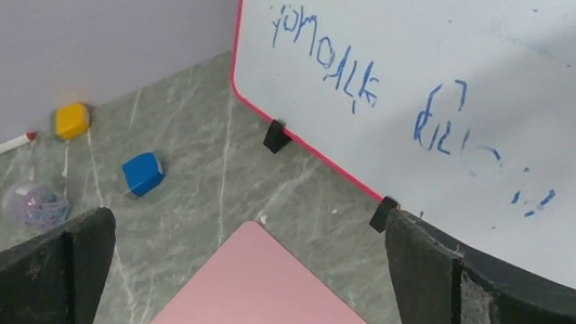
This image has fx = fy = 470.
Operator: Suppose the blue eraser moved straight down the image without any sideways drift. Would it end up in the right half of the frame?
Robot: No
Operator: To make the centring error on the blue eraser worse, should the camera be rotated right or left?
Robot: Right
